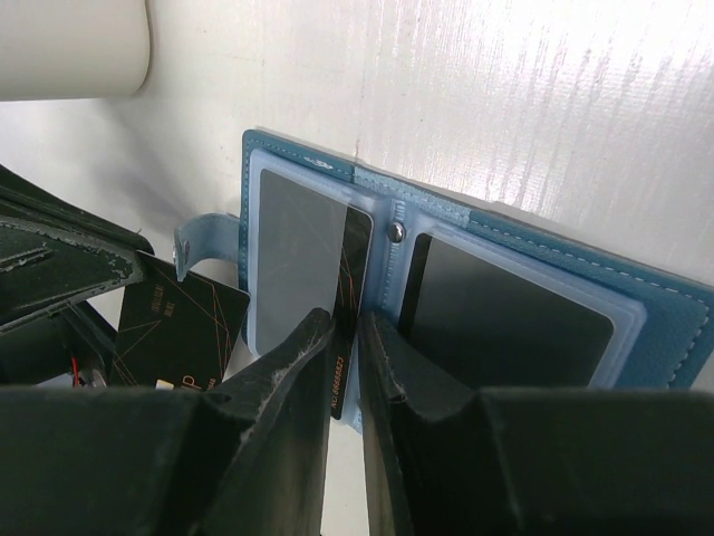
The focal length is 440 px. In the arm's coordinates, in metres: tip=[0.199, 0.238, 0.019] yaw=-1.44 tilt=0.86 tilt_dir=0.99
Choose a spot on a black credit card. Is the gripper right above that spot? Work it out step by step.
Black credit card: at (355, 279)
Spot straight below the gripper: (352, 316)
Gap right in the picture ~ 0.001 m
Gap up in the picture ~ 0.014 m
Picture right, in the arm's axes = (cos(yaw), sin(yaw)) = (cos(-1.44), sin(-1.44)) = (0.130, -0.991)
Picture up, in the arm's axes = (-sin(yaw), cos(yaw)) = (0.991, 0.130)
Move = gap right * picture right + gap up * picture up = 0.001 * (0.130, -0.991) + 0.014 * (0.991, 0.130) = (0.014, 0.001) m
Target = tip + move = (0.199, 0.238) + (0.014, 0.001) = (0.213, 0.239) m
Distance to move = sqrt(0.014**2 + 0.001**2) = 0.014 m
Lined up (within 0.02 m)? 0.014 < 0.02, so yes
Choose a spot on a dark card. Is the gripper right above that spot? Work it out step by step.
Dark card: at (502, 313)
Spot straight below the gripper: (352, 316)
Gap right in the picture ~ 0.051 m
Gap up in the picture ~ 0.018 m
Picture right, in the arm's axes = (cos(yaw), sin(yaw)) = (cos(-1.44), sin(-1.44)) = (0.130, -0.991)
Picture up, in the arm's axes = (-sin(yaw), cos(yaw)) = (0.991, 0.130)
Move = gap right * picture right + gap up * picture up = 0.051 * (0.130, -0.991) + 0.018 * (0.991, 0.130) = (0.024, -0.048) m
Target = tip + move = (0.199, 0.238) + (0.024, -0.048) = (0.223, 0.190) m
Distance to move = sqrt(0.024**2 + (-0.048)**2) = 0.054 m
Lined up (within 0.02 m)? 0.054 >= 0.02, so no
